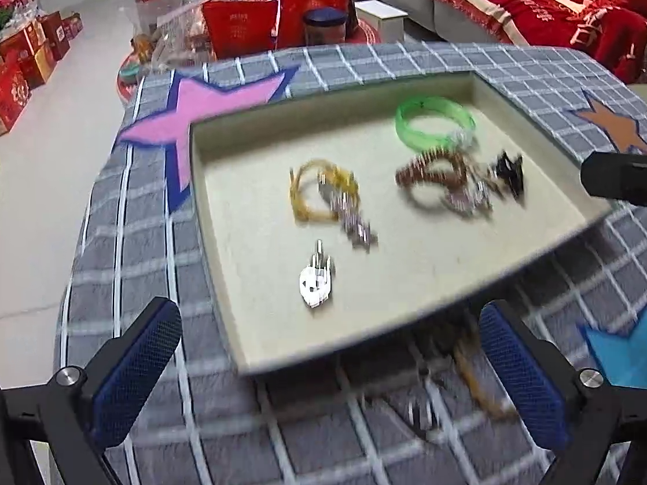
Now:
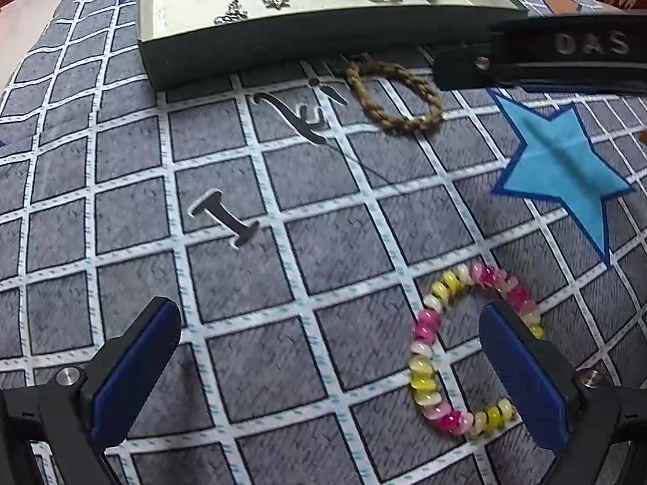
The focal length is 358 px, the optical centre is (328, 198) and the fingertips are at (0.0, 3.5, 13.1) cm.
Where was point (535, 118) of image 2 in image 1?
[617, 342]
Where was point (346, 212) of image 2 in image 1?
out of view
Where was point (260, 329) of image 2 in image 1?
out of view
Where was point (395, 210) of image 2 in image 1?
out of view
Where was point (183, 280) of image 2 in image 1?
out of view
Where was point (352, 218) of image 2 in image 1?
out of view
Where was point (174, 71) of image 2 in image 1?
[274, 373]
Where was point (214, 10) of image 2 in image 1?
[292, 251]
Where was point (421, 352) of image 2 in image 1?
out of view
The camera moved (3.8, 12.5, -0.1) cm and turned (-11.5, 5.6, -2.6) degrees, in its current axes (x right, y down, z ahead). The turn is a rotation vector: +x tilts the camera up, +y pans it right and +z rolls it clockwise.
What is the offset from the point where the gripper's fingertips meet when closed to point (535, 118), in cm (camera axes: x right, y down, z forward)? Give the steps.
Match in image 1: (617, 342)
Lens distortion: too large to triangulate
Estimated depth ≈ 20.7 cm
Right of the camera ≈ 13.9 cm
Down from the camera ≈ -5.4 cm
From the fingertips = (right, down, depth) − fingertips = (13.9, -5.4, 20.7) − (0.0, 3.5, 13.1) = (13.9, -8.9, 7.6) cm
Between the fingers? no
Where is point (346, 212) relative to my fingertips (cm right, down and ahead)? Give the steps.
Match in image 1: out of view, so can't triangulate
Estimated depth ≈ 15.4 cm
Right of the camera = (x − centre x) × depth / focal length = (346 − 328) × 15.4 / 358 = 0.8 cm
Down from the camera = (y − centre y) × depth / focal length = (212 − 198) × 15.4 / 358 = 0.6 cm
From the fingertips = (right, down, depth) − fingertips = (0.8, 0.6, 15.4) − (0.0, 3.5, 13.1) = (0.8, -2.9, 2.3) cm
Between the fingers? no
